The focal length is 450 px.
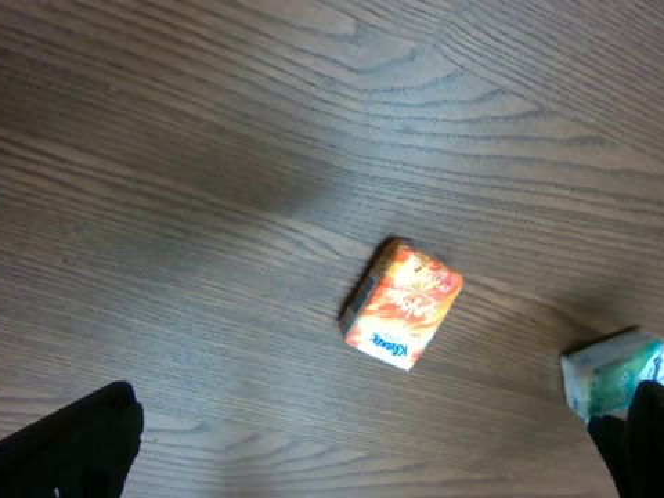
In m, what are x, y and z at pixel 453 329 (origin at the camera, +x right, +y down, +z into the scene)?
(0.090, 0.060, 0.326)

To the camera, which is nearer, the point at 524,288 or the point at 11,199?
the point at 11,199

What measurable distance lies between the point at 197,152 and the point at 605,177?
273 millimetres

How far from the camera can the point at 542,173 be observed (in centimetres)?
29.6

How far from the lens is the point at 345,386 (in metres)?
0.33

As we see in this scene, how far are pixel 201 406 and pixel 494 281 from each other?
0.23 metres

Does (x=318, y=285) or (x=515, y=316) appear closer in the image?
(x=318, y=285)

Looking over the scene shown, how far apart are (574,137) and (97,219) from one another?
0.31 metres

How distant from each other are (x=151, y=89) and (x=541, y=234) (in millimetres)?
267

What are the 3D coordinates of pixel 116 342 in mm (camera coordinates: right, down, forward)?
(-139, 61, 299)

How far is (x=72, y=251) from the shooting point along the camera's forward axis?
0.912ft

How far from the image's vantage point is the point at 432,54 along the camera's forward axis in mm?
265

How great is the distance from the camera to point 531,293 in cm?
32.5

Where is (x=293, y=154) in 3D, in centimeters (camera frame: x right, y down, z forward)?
(-2.2, -5.7, 27.4)

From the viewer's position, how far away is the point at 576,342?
34.3 centimetres

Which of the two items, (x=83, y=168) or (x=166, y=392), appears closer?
(x=83, y=168)

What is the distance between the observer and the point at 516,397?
0.35 metres

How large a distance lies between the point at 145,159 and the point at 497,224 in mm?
227

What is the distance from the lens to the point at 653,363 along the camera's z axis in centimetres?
32.3

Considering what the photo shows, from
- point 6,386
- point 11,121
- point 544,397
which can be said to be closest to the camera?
point 11,121

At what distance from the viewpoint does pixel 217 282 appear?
294mm

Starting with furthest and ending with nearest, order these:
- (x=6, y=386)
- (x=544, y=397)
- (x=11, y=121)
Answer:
(x=544, y=397) > (x=6, y=386) > (x=11, y=121)

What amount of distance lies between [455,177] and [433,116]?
0.04m
